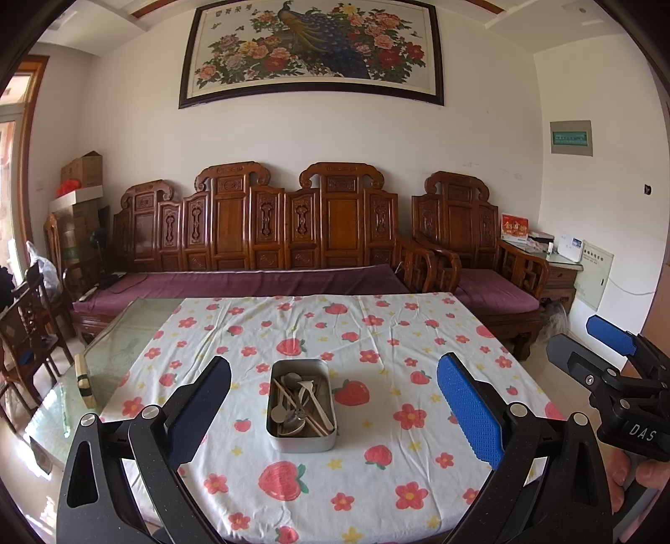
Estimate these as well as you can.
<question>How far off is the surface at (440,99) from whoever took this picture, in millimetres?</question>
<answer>1304 millimetres.</answer>
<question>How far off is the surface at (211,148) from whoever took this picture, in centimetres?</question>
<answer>It's roughly 137.9 centimetres from the lens.</answer>
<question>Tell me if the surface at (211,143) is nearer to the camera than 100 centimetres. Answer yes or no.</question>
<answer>No</answer>
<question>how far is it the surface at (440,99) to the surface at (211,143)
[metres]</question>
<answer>Around 1.567 metres, point to point.</answer>
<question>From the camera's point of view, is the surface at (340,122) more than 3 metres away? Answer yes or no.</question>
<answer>No</answer>
